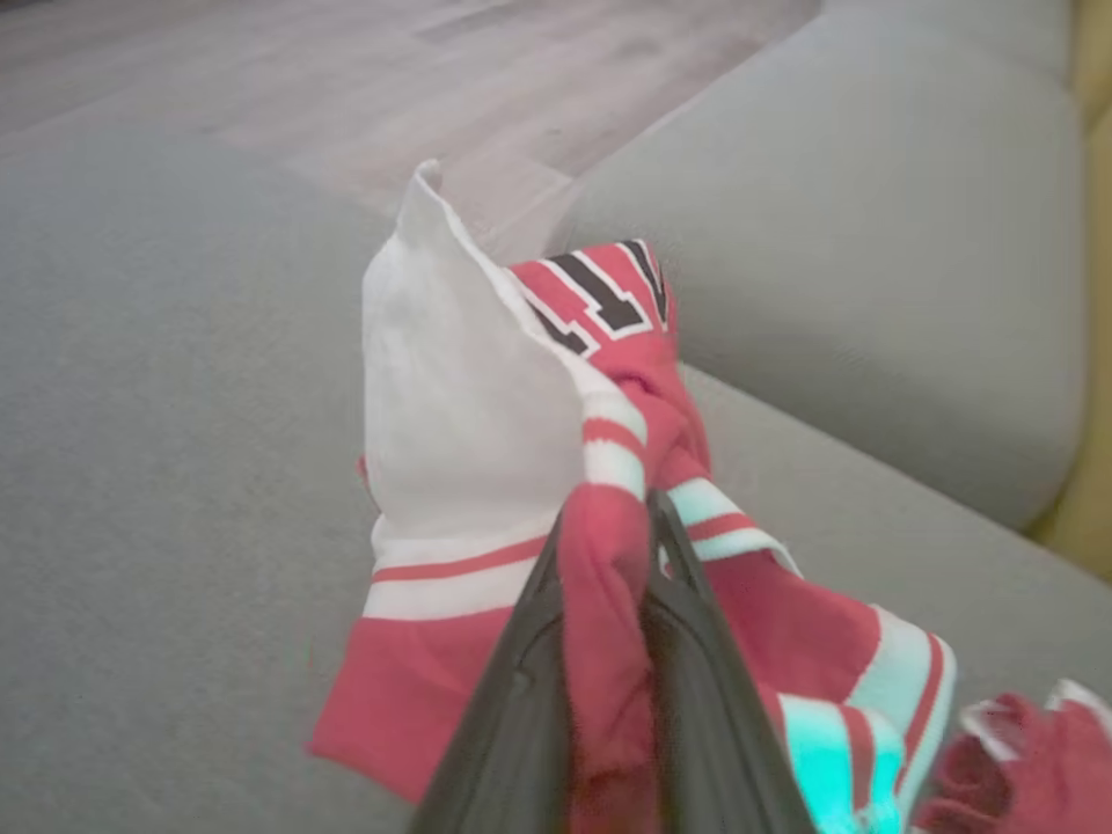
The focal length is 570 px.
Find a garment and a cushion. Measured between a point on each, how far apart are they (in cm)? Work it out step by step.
Garment: pixel (1050, 772), depth ≈ 21.8 cm
Cushion: pixel (848, 198), depth ≈ 61.0 cm
Gap in the image plane ≈ 41.6 cm
Depth gap = 61.0 - 21.8 = 39.2 cm
Distance = sqrt(gap in the image plane^2 + depth gap^2) = sqrt(41.6^2 + 39.2^2) = 57.2 cm
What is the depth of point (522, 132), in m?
1.309
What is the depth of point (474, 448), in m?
0.129
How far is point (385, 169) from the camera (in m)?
1.140
